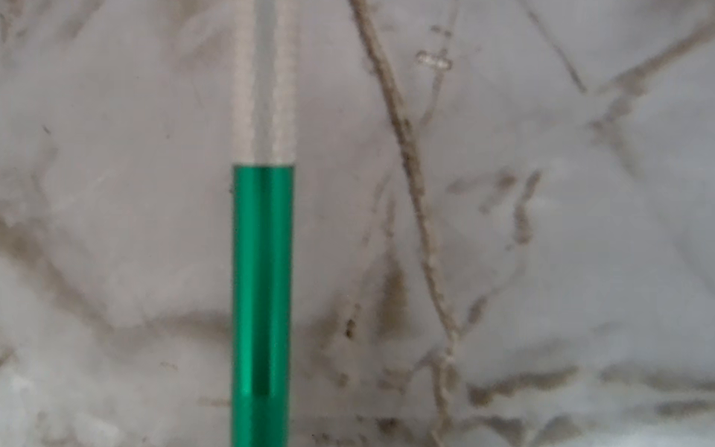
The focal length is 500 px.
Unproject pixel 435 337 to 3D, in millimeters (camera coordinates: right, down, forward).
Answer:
(12, 18, 91)

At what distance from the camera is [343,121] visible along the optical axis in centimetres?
8.8

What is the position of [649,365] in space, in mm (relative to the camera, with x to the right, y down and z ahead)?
(44, 21, 91)

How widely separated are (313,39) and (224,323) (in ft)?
0.167

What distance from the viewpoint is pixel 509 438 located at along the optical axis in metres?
0.093

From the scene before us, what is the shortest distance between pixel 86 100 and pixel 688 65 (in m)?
0.099

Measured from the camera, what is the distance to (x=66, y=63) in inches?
3.47

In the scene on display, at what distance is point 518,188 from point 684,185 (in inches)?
0.88

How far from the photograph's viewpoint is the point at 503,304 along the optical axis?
0.091m

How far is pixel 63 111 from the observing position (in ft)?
0.293

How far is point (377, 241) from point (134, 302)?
0.049 meters

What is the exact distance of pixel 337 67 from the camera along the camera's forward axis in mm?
87

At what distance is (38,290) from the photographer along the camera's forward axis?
0.308ft

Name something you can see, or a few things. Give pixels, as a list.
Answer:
- green carving knife (261, 304)

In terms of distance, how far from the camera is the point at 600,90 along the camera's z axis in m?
0.086
